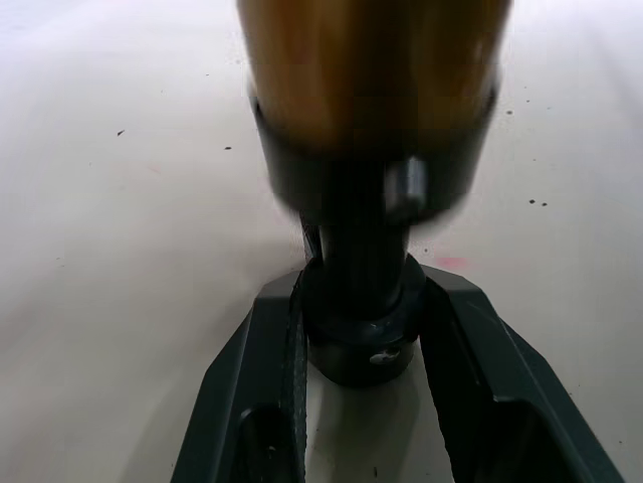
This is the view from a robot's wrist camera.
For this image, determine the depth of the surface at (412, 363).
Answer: 3.7 in
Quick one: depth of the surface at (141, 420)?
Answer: 3.4 in
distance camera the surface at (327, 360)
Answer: 3.3 in
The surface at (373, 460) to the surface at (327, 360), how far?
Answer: 0.9 in
